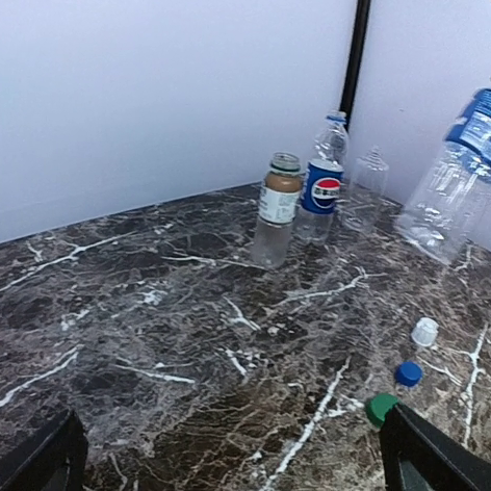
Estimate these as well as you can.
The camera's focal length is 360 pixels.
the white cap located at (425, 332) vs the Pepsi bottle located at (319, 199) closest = white cap
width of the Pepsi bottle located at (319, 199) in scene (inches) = 2.3
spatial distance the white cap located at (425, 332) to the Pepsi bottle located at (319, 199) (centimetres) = 26.5
